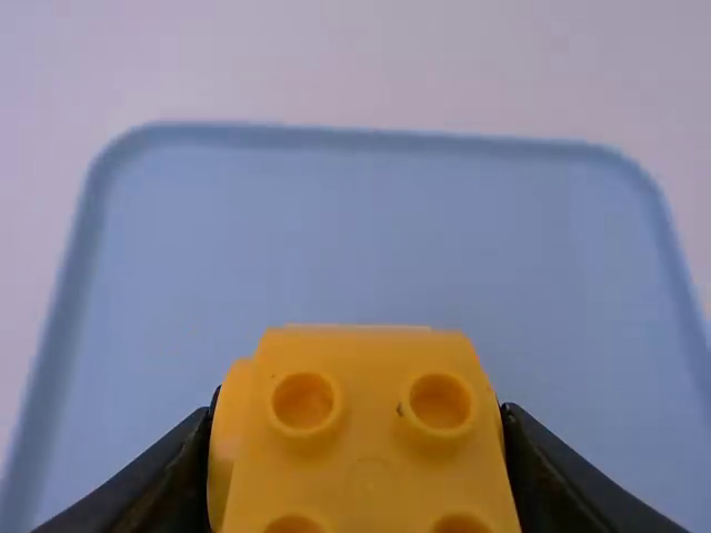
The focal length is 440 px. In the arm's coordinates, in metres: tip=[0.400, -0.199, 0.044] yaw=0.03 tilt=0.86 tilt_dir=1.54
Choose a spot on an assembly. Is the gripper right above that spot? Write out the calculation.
Assembly: at (369, 434)
Going straight down, the gripper lands at: (360, 431)
Gap right in the image: about -0.001 m
Gap up in the image: about -0.003 m
Image right, in the arm's axes = (cos(yaw), sin(yaw)) = (cos(0.03), sin(0.03)) = (1.000, 0.030)
Image up, in the arm's axes = (-sin(yaw), cos(yaw)) = (-0.030, 1.000)
Move = gap right * image right + gap up * image up = -0.001 * (1.000, 0.030) + (-0.003) * (-0.030, 1.000) = (-0.001, -0.003) m
New position = tip + move = (0.400, -0.199) + (-0.001, -0.003) = (0.399, -0.202) m
Distance to move = sqrt((-0.001)^2 + (-0.003)^2) = 0.003 m
Lined up (within 0.02 m)? 0.003 < 0.02, so yes
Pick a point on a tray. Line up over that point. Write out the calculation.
Tray: at (367, 233)
Going straight down, the gripper lands at: (360, 431)
Gap right in the image: about 0.009 m
Gap up in the image: about 0.090 m
Image right, in the arm's axes = (cos(yaw), sin(yaw)) = (cos(0.03), sin(0.03)) = (1.000, 0.030)
Image up, in the arm's axes = (-sin(yaw), cos(yaw)) = (-0.030, 1.000)
Move = gap right * image right + gap up * image up = 0.009 * (1.000, 0.030) + 0.090 * (-0.030, 1.000) = (0.006, 0.090) m
New position = tip + move = (0.400, -0.199) + (0.006, 0.090) = (0.406, -0.109) m
Distance to move = sqrt(0.006^2 + 0.090^2) = 0.090 m
Lined up to begin with (within 0.02 m)? 0.090 >= 0.02, so no
